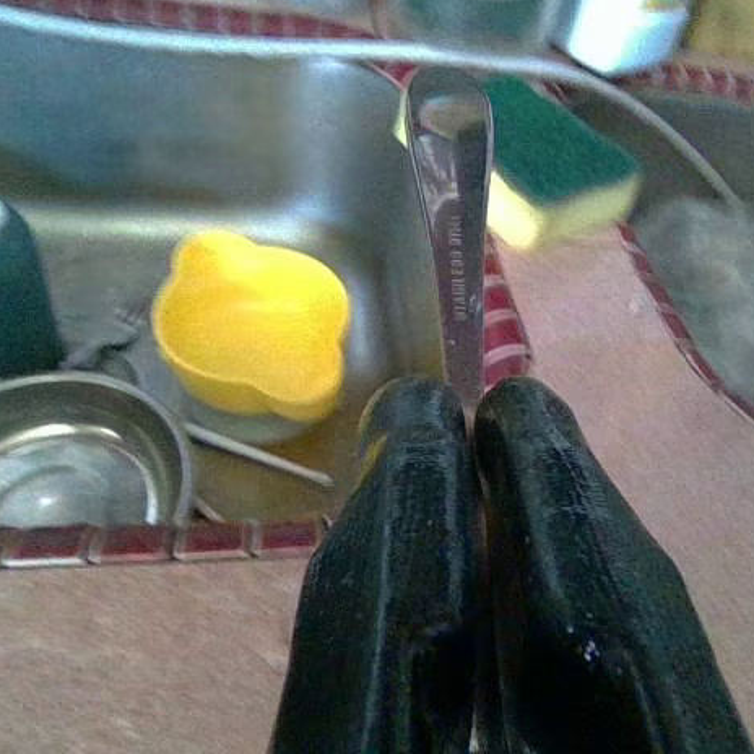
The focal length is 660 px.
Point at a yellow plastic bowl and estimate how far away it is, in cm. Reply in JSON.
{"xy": [247, 314], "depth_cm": 39.1}
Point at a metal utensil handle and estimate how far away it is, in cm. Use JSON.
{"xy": [447, 103], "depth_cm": 13.8}
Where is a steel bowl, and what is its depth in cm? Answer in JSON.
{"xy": [60, 449], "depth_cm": 34.7}
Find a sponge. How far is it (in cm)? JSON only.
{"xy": [563, 184], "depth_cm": 28.1}
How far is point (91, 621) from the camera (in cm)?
15.7
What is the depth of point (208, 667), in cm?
15.5
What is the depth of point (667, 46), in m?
0.43
